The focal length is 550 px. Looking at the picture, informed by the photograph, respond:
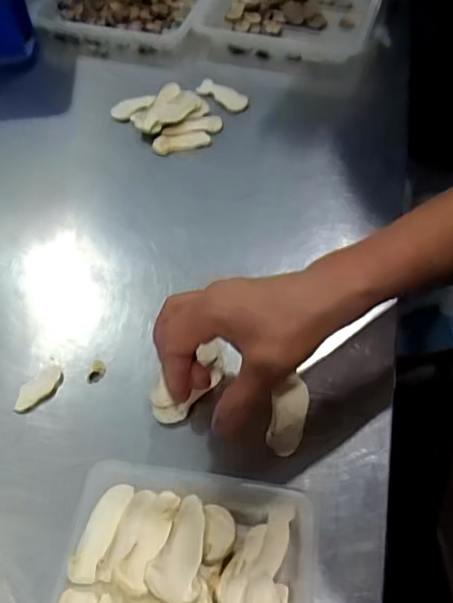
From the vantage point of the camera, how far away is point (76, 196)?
570 mm

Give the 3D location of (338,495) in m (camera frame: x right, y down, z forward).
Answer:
(0.074, 0.128, 0.362)

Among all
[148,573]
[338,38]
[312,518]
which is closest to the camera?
[148,573]

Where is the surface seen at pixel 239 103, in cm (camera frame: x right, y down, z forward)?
(1.4, -21.9, 60.8)

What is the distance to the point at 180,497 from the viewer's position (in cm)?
35.1

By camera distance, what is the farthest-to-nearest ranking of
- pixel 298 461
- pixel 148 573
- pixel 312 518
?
pixel 298 461
pixel 312 518
pixel 148 573

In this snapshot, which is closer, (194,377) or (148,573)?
(148,573)

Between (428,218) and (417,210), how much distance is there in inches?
0.63

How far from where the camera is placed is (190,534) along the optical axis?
13.15 inches

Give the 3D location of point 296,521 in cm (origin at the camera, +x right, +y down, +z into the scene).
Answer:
(4.3, 13.5, 33.9)

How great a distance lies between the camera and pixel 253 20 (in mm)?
678

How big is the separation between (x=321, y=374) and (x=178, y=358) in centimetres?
12.7

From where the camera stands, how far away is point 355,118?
69.8 centimetres

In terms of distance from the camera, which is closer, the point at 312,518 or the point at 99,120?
the point at 312,518

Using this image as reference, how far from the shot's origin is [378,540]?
1.147 feet

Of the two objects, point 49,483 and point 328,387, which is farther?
point 49,483

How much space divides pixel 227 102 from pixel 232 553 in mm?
463

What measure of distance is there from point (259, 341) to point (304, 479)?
11.1 cm

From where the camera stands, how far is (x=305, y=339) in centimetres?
31.9

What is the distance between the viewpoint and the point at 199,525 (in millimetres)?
339

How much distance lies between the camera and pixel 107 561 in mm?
317

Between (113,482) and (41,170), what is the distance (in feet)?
1.131

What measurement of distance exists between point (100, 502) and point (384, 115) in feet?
1.933
